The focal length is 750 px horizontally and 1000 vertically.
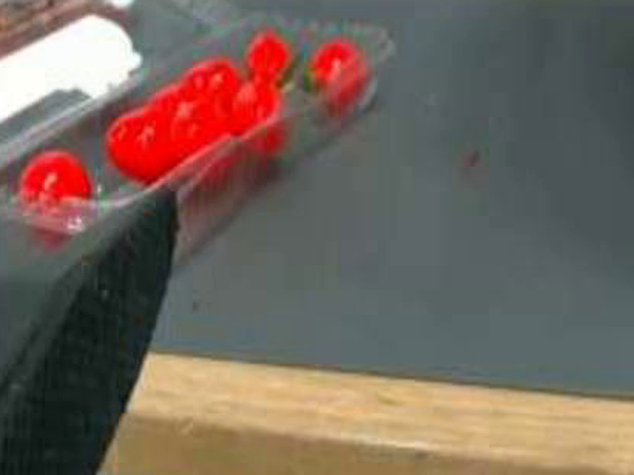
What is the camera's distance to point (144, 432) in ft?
0.804

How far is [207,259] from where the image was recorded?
310mm

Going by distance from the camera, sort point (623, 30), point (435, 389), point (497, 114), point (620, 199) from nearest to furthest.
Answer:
1. point (435, 389)
2. point (620, 199)
3. point (497, 114)
4. point (623, 30)

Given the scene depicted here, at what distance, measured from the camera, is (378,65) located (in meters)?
0.405

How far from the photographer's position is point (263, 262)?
0.996 ft

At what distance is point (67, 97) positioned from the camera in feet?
1.337

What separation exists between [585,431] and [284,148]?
0.185m

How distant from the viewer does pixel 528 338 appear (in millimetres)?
246

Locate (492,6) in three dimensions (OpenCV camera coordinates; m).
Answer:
(0.130, -0.127, 0.537)

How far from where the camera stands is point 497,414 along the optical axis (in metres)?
0.222

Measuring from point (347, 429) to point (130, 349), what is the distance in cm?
12.4

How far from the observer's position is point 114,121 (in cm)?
39.6

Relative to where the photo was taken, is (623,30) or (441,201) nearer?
(441,201)

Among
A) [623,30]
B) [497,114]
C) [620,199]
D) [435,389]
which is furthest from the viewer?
[623,30]

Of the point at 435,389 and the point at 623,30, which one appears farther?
the point at 623,30

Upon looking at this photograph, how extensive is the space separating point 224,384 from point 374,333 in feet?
0.167

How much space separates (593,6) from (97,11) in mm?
338

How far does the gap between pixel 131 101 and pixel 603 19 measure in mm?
313

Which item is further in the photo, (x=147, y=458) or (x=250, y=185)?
(x=250, y=185)

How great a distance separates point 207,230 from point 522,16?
0.299 m

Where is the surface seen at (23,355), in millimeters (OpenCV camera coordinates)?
(-32, 10, 88)

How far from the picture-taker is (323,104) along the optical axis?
370 millimetres

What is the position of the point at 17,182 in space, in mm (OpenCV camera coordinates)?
(-130, -19, 349)
